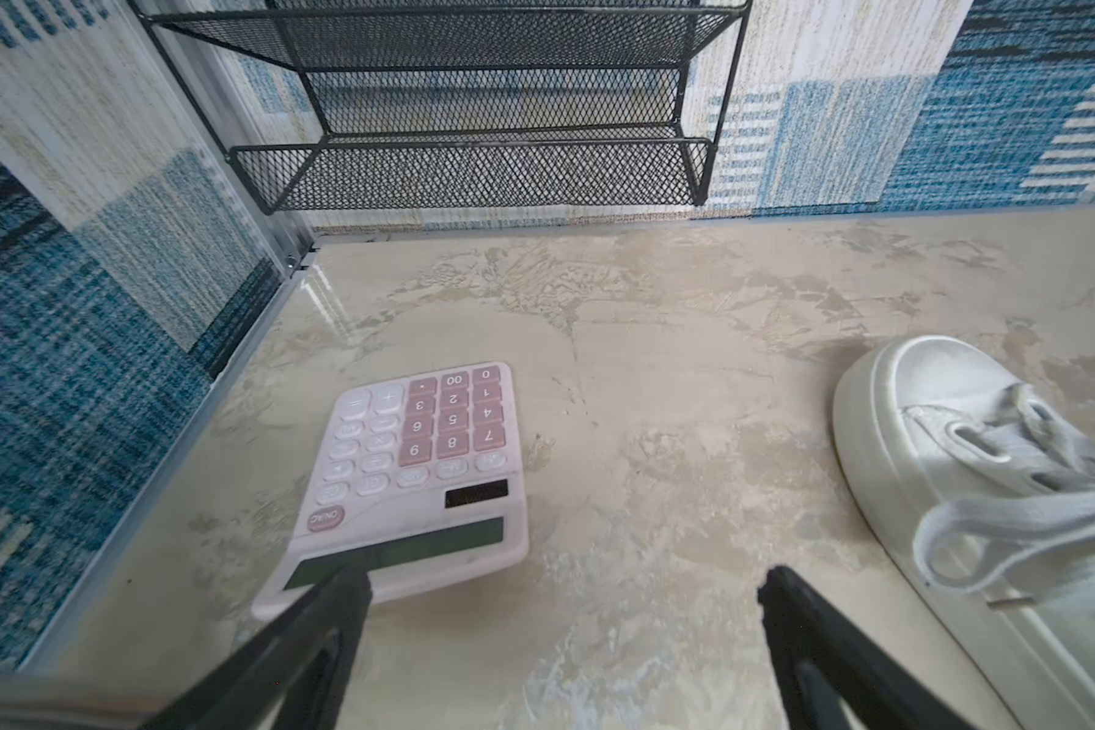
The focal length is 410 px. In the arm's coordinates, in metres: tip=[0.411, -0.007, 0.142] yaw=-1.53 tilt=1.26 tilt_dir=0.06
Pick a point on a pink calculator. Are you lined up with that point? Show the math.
Pink calculator: at (413, 502)
Going straight down, the gripper lands at: (575, 690)
Gap right in the picture ≈ -0.081 m
Gap up in the picture ≈ 0.070 m
Picture right, in the arm's axes = (cos(yaw), sin(yaw)) = (cos(-1.53), sin(-1.53)) = (0.041, -0.999)
Picture up, in the arm's axes = (-sin(yaw), cos(yaw)) = (0.999, 0.041)
Move = gap right × picture right + gap up × picture up = -0.081 × (0.041, -0.999) + 0.070 × (0.999, 0.041) = (0.067, 0.084) m
New position = tip + move = (0.411, -0.007) + (0.067, 0.084) = (0.478, 0.077) m
Distance to move = √(0.067² + 0.084²) = 0.107 m
Lined up (within 0.02 m)? 0.107 ≥ 0.02, so no
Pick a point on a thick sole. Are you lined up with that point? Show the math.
Thick sole: at (1036, 683)
Going straight down, the gripper lands at: (575, 690)
Gap right in the picture ≈ 0.178 m
Gap up in the picture ≈ -0.004 m
Picture right, in the arm's axes = (cos(yaw), sin(yaw)) = (cos(-1.53), sin(-1.53)) = (0.041, -0.999)
Picture up, in the arm's axes = (-sin(yaw), cos(yaw)) = (0.999, 0.041)
Move = gap right × picture right + gap up × picture up = 0.178 × (0.041, -0.999) + (-0.004) × (0.999, 0.041) = (0.003, -0.178) m
New position = tip + move = (0.411, -0.007) + (0.003, -0.178) = (0.414, -0.185) m
Distance to move = √(0.003² + (-0.178)²) = 0.178 m
Lined up (within 0.02 m)? 0.178 ≥ 0.02, so no
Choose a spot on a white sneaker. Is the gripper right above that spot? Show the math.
White sneaker: at (1024, 523)
Going straight down, the gripper lands at: (575, 690)
Gap right in the picture ≈ 0.167 m
Gap up in the picture ≈ 0.032 m
Picture right, in the arm's axes = (cos(yaw), sin(yaw)) = (cos(-1.53), sin(-1.53)) = (0.041, -0.999)
Picture up, in the arm's axes = (-sin(yaw), cos(yaw)) = (0.999, 0.041)
Move = gap right × picture right + gap up × picture up = 0.167 × (0.041, -0.999) + 0.032 × (0.999, 0.041) = (0.039, -0.166) m
New position = tip + move = (0.411, -0.007) + (0.039, -0.166) = (0.450, -0.173) m
Distance to move = √(0.039² + (-0.166)²) = 0.171 m
Lined up (within 0.02 m)? 0.171 ≥ 0.02, so no
